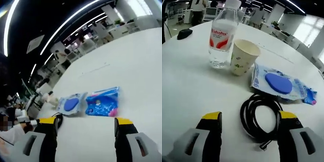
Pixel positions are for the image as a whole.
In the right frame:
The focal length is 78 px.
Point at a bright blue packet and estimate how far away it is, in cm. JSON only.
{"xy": [308, 96], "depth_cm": 27.9}
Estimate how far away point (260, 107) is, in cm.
17.6
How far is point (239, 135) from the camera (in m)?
0.117
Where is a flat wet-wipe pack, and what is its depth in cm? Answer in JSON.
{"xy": [278, 84], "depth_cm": 23.3}
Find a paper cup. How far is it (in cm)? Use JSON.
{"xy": [243, 57], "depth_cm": 16.2}
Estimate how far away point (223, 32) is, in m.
0.127
